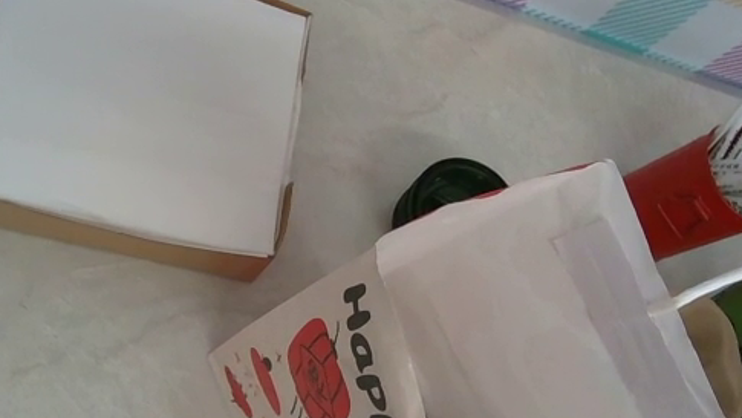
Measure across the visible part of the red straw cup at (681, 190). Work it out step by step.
Actual size ≈ 8.5 cm
Edge pixels: (664, 157), (708, 244)
Size in pixels = sqrt((708 - 664)^2 + (244 - 157)^2) = 97 px
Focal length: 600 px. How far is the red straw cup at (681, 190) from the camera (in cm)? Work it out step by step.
Distance from the camera = focal length * actual size / size in pixels = 600 * 8.5 / 97 = 52.6 cm
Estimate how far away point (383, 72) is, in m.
0.54
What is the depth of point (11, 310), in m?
0.38
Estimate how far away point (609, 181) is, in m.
0.22
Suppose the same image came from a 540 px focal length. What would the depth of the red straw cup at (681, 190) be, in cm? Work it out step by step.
Distance from the camera = focal length * actual size / size in pixels = 540 * 8.5 / 97 = 47.3 cm
